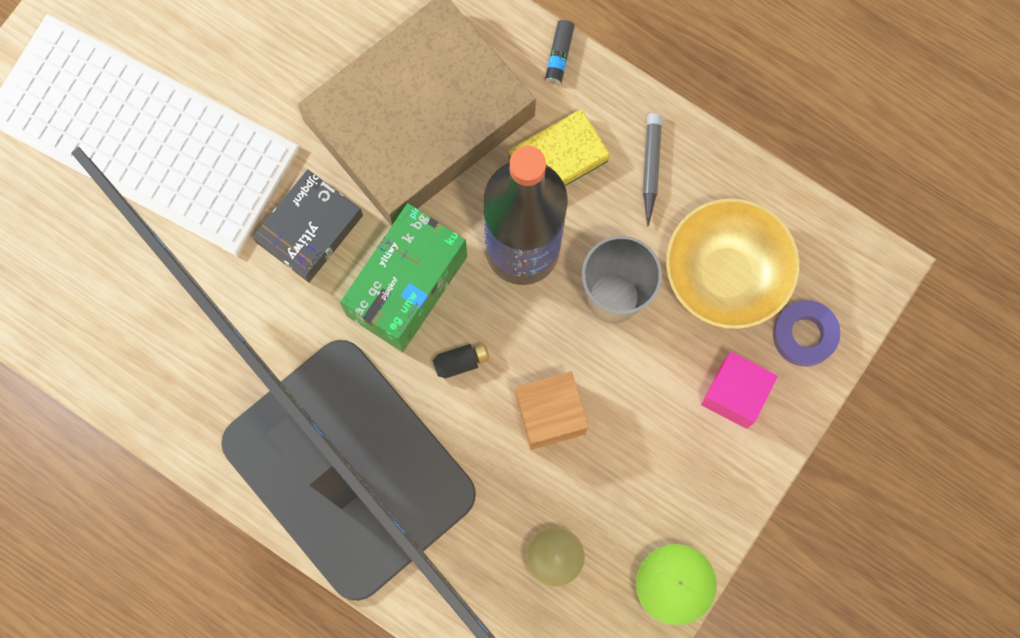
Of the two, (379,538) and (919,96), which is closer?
(379,538)

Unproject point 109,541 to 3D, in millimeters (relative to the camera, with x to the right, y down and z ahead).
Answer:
(-596, 330, 2340)

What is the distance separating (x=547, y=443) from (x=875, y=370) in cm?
99.9

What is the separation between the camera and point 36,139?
160.4cm

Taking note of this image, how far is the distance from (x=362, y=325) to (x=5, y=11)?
4.047 ft

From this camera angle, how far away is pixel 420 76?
5.174 ft

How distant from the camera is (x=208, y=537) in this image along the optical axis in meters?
2.342

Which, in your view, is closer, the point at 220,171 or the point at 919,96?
the point at 220,171

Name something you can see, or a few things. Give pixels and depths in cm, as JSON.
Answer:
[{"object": "bowl", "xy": [732, 263], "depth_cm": 159.4}, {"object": "sponge", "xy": [570, 147], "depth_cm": 159.5}]

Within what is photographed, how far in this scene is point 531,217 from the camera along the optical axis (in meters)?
1.383

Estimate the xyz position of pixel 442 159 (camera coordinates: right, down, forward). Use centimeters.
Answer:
(-6.7, -15.8, 156.0)

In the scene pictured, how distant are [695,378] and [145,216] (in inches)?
22.89

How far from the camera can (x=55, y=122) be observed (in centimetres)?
160.5

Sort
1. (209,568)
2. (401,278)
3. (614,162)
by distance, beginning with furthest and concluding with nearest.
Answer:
1. (209,568)
2. (614,162)
3. (401,278)

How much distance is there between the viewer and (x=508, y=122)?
1.573 metres

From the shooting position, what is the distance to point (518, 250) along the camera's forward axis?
145.0 centimetres

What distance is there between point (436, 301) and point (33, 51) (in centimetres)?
49.1

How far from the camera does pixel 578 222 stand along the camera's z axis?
160.5cm
